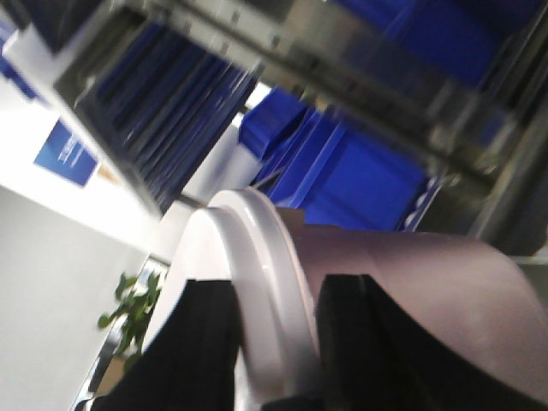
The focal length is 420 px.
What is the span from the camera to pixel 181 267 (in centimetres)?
16.4

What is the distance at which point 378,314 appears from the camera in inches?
3.60

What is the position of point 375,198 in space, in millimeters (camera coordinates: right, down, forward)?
(191, 10, 803)

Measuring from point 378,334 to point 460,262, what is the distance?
8.6cm

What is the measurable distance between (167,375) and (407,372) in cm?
4.2

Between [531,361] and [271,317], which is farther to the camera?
[531,361]

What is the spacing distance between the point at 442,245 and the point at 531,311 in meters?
0.037

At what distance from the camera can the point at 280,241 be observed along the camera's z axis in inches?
4.72

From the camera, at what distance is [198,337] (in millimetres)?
88

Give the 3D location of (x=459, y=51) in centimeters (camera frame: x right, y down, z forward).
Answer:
(33.4, -25.5, 77.2)

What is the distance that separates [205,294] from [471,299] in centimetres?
9.6

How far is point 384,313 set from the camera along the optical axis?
9.1cm

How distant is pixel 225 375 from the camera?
79 mm

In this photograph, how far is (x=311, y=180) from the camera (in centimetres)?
77.7

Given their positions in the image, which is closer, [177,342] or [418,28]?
[177,342]

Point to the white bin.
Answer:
[402,282]

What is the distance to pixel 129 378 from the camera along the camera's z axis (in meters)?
0.073

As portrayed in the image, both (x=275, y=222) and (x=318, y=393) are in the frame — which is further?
(x=275, y=222)
